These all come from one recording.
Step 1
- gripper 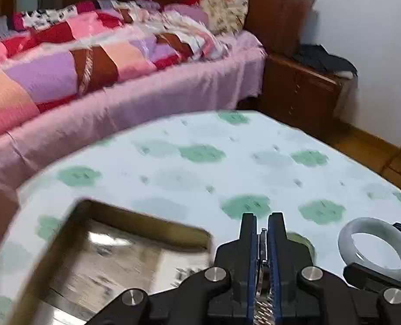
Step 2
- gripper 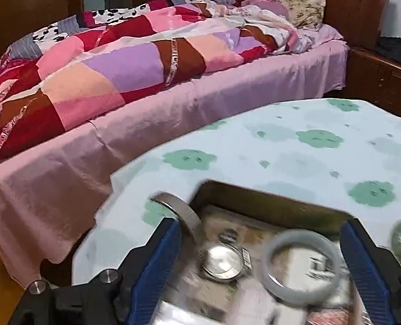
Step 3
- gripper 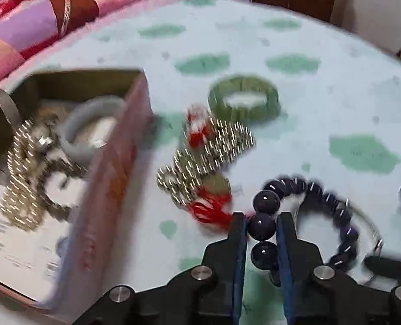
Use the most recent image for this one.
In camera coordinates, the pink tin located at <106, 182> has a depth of 6.4 inches.
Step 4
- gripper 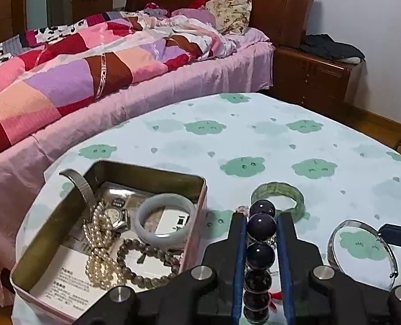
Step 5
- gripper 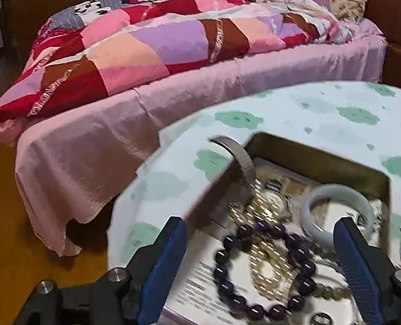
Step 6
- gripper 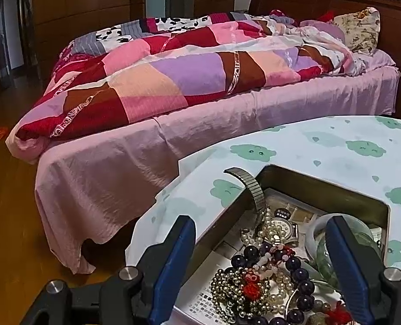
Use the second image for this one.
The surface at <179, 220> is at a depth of 8.5 inches.
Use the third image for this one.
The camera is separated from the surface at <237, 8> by 16.4 inches.
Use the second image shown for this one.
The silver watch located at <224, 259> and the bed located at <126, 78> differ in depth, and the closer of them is the silver watch.
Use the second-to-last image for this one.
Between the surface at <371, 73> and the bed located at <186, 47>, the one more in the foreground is the bed located at <186, 47>.
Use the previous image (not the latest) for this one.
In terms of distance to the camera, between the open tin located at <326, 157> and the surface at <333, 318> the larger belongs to the open tin located at <326, 157>.
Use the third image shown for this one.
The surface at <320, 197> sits 6.5 inches from the camera.
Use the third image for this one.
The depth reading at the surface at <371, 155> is 7.8 inches.
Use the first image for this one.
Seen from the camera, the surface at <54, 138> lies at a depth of 29.3 inches.
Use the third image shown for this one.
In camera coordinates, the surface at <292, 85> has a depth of 10.6 inches.
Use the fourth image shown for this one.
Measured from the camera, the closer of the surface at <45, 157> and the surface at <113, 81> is the surface at <45, 157>.
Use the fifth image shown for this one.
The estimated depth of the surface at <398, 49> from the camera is 47.0 inches.
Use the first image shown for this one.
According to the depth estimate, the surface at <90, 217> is 11.3 inches from the camera.
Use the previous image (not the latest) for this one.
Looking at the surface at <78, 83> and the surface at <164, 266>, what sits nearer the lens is the surface at <164, 266>.
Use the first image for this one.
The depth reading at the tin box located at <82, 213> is 10.8 inches.
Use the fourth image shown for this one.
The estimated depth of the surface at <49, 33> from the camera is 67.4 inches.
